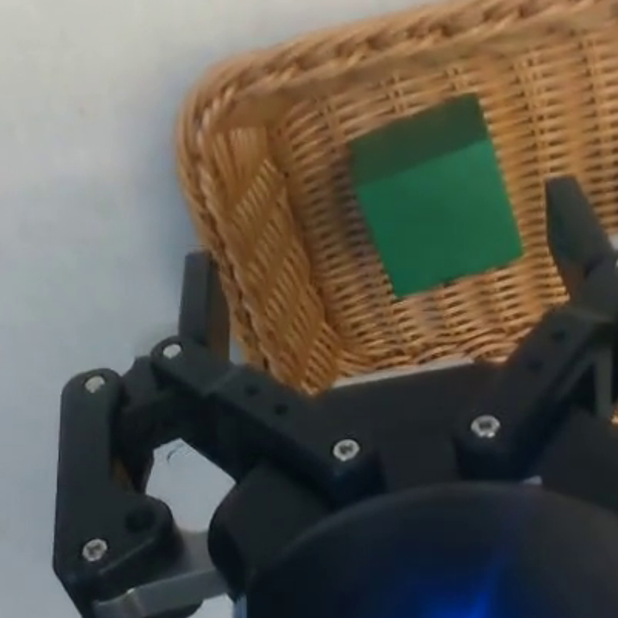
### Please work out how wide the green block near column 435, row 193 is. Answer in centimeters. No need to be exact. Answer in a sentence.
A grasp on the green block near column 435, row 193 requires a jaw opening of about 5 cm.

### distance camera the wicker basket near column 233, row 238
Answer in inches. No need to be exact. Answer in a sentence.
The wicker basket near column 233, row 238 appears at a camera distance of 14 in.

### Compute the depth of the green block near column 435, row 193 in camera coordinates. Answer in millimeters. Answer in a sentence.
The z-distance from the camera to the green block near column 435, row 193 is 330 mm.

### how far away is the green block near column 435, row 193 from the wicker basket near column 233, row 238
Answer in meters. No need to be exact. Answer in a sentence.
The 3D distance between the wicker basket near column 233, row 238 and the green block near column 435, row 193 comes to 0.08 m.

